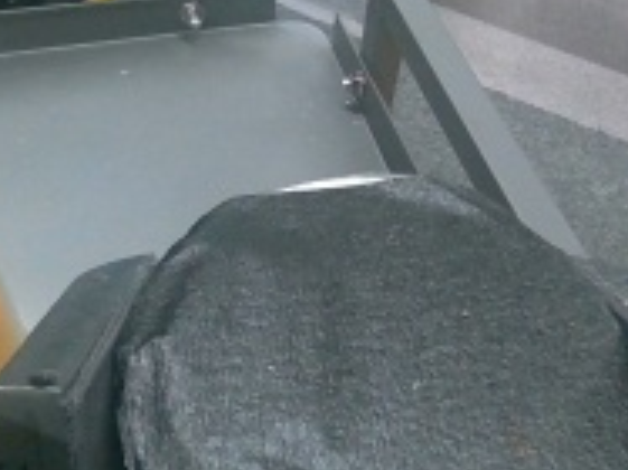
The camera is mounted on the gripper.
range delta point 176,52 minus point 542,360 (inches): 10
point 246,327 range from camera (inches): 3
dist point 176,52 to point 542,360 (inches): 11
